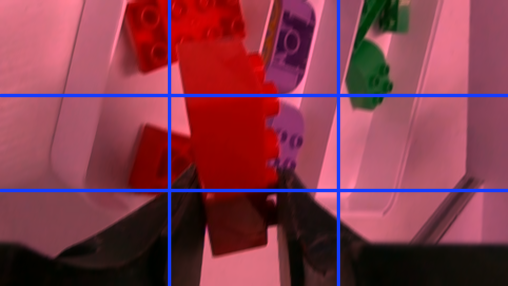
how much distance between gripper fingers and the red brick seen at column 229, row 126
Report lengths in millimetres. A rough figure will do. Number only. 40
